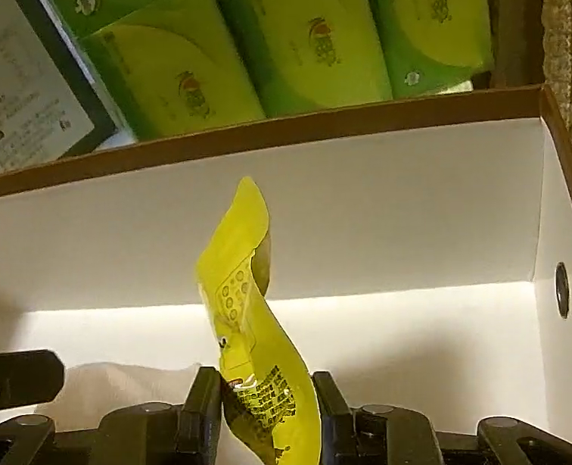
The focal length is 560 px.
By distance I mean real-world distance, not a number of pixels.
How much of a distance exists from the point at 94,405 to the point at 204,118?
183 millimetres

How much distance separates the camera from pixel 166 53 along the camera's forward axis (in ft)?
0.991

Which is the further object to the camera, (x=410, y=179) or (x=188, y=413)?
(x=410, y=179)

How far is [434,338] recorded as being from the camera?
25.7cm

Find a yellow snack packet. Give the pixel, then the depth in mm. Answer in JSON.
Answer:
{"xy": [250, 301], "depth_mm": 118}

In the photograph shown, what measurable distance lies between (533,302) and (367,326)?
3.23 inches

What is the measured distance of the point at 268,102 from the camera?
34.3 centimetres

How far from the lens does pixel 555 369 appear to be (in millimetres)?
202

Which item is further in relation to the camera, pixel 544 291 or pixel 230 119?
pixel 230 119

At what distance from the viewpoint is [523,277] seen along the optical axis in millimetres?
256

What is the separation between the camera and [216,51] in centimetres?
31.1

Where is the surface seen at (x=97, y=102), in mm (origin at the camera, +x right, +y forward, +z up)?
(-149, 426, 104)

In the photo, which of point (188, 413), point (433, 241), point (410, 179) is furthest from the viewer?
point (433, 241)

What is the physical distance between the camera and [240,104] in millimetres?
338

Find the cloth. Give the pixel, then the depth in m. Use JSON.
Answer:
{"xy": [115, 390], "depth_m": 0.244}

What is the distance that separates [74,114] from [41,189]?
196mm

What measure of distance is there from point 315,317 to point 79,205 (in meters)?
0.127

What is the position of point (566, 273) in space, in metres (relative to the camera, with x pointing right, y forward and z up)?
(0.097, 0.180, -0.014)

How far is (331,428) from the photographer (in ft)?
0.325
